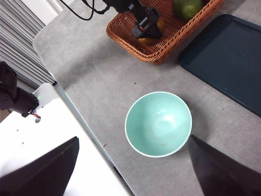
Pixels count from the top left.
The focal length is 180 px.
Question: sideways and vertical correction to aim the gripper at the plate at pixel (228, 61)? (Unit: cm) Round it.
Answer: right 19 centimeters / up 0 centimeters

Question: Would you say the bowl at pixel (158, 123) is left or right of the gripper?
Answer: right

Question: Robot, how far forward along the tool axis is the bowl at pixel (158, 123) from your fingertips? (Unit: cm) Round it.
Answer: 23 centimeters

